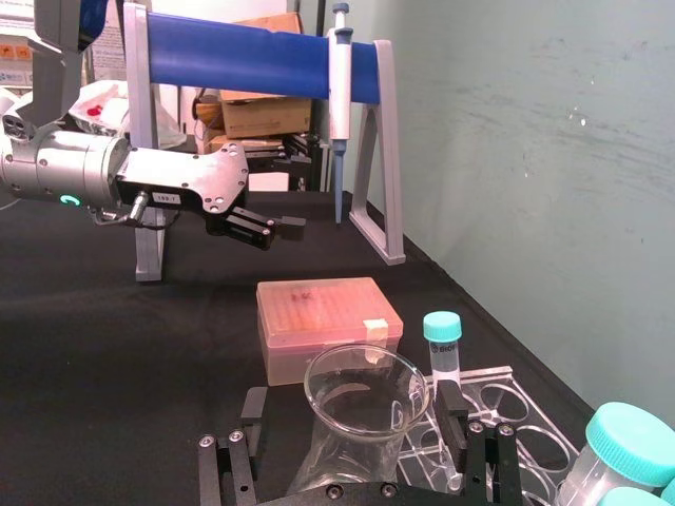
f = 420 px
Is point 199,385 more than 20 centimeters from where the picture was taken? yes
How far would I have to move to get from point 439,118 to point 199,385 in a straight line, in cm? 87.3 centimeters
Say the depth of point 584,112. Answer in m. 0.636 meters
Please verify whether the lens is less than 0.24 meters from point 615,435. yes
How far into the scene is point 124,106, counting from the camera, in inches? 46.1 inches
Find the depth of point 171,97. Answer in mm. 2471 millimeters
